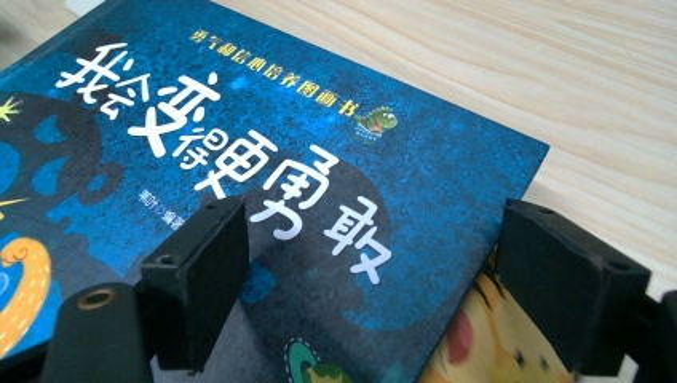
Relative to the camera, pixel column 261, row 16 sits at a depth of 22.6 centimeters.
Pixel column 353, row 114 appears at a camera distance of 14.9 centimeters.
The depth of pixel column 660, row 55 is 17.0 centimeters.
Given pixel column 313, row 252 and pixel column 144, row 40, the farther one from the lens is pixel column 144, row 40.
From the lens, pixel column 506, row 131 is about 13.4 centimeters away.
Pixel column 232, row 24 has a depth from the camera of 18.7 centimeters.
